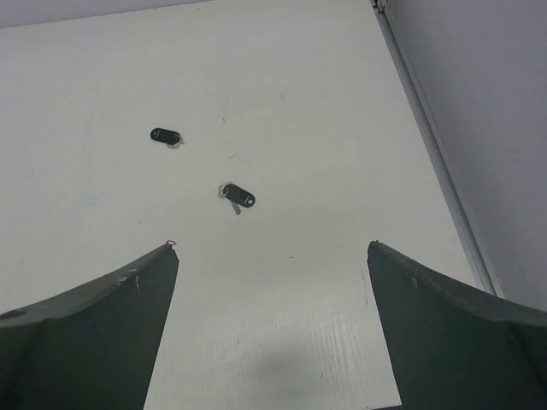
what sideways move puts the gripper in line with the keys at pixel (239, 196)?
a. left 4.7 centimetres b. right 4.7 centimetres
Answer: a. left 4.7 centimetres
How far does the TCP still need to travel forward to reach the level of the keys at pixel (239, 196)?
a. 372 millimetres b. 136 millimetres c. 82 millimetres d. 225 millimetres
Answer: d. 225 millimetres
